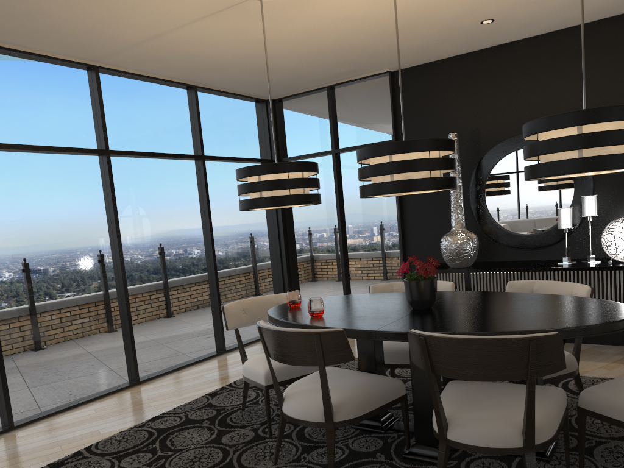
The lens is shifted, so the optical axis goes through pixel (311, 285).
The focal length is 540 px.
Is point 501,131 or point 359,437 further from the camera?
point 501,131

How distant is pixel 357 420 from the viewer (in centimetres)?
269

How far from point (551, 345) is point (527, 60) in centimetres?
360

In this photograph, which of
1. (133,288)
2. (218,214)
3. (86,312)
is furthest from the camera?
(218,214)

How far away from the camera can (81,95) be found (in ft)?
14.4

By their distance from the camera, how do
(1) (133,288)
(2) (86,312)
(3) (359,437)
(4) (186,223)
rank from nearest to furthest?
(3) (359,437) < (2) (86,312) < (1) (133,288) < (4) (186,223)

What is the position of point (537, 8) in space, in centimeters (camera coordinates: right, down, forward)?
(170, -208, 404)

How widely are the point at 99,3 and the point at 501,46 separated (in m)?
3.42

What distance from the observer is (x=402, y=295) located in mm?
3554

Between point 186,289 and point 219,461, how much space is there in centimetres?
256

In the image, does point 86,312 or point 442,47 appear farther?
point 442,47

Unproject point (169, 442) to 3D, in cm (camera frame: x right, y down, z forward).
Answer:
(-90, 98, 338)

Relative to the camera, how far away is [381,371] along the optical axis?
3.30 m

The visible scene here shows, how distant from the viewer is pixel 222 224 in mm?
5714

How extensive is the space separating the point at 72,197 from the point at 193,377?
184 cm

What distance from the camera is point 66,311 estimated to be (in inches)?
169

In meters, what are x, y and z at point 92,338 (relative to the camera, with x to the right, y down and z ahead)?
(-1.83, 0.44, 4.47)

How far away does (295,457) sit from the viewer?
3.00 metres

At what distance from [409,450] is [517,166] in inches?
124

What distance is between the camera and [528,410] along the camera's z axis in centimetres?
216

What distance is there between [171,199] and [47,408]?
2.15 meters

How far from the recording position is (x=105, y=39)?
12.8 feet

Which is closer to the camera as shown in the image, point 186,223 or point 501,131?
point 501,131
